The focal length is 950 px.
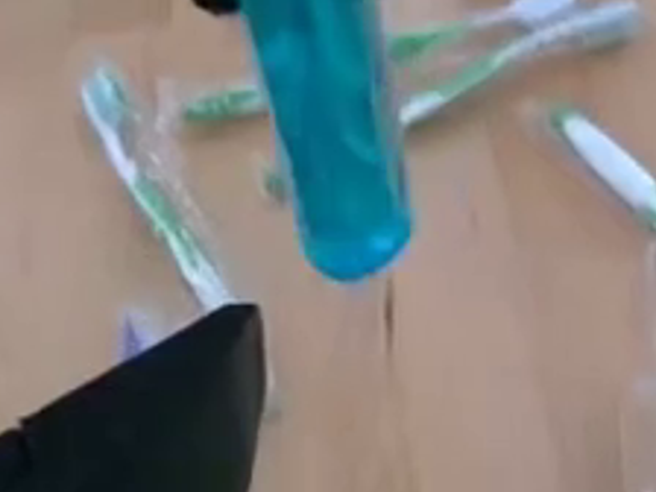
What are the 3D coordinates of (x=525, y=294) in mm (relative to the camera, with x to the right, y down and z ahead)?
(74, 18, 352)

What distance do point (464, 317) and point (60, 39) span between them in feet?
0.813

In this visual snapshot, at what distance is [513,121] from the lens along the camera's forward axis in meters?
0.403

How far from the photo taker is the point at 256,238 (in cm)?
38.3

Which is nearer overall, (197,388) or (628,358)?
(197,388)

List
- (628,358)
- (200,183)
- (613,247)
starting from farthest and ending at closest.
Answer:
(200,183) > (613,247) > (628,358)

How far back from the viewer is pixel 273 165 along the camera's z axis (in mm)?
404

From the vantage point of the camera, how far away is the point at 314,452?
1.073 feet

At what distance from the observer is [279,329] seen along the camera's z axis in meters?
0.358

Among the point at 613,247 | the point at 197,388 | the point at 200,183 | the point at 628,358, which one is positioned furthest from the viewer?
the point at 200,183

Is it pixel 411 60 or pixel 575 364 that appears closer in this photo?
pixel 575 364

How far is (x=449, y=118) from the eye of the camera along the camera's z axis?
409 mm

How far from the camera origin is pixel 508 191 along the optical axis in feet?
1.249

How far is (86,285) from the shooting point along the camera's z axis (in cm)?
38.0

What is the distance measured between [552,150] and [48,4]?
0.865 ft

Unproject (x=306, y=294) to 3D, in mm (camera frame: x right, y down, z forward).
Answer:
(-7, 18, 365)

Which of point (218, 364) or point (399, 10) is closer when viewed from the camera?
point (218, 364)

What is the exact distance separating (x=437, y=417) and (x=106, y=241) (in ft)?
0.498

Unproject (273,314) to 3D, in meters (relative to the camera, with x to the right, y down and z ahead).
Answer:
(-0.019, 0.025, 0.362)

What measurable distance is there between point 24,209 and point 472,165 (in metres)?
0.184

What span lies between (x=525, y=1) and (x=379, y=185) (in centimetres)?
30.9

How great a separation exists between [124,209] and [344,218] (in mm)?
263

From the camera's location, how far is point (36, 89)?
1.481 ft
